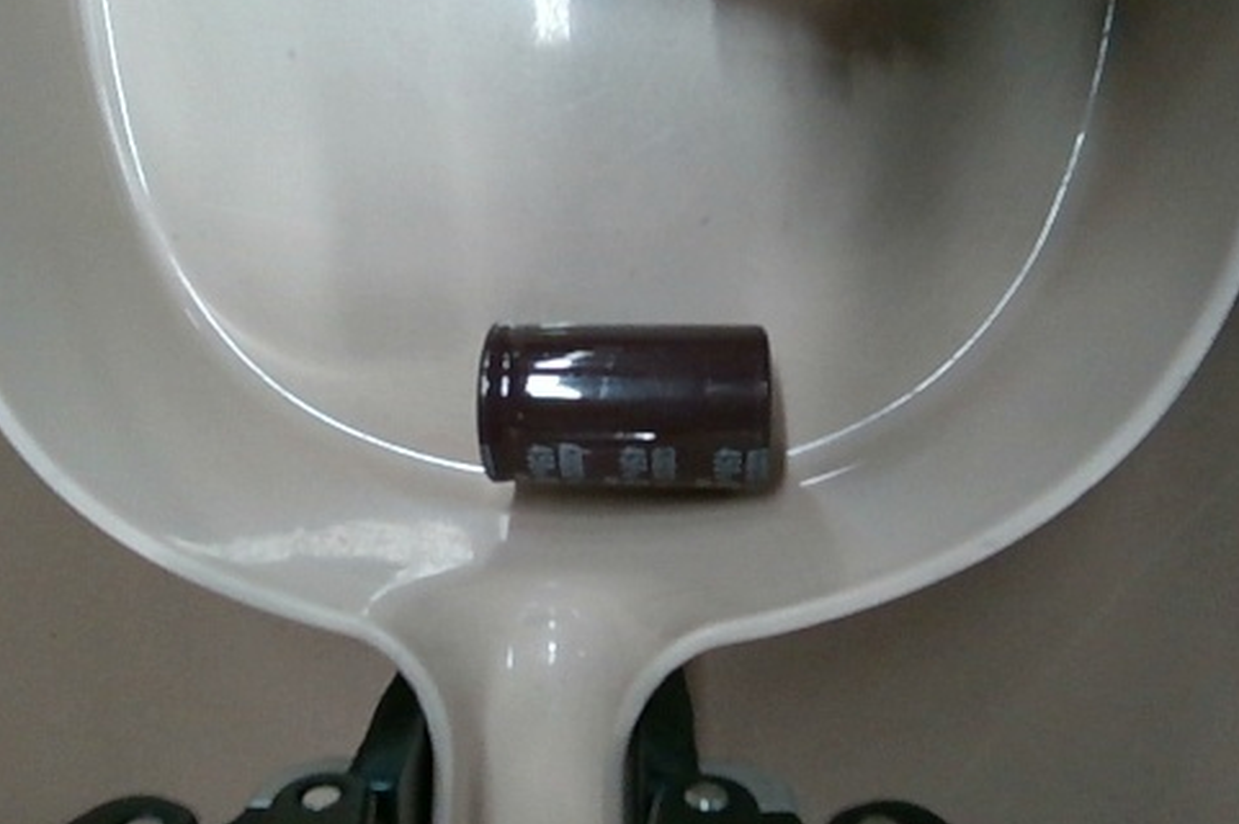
the dark cylinder width, estimated (millimeters):
29
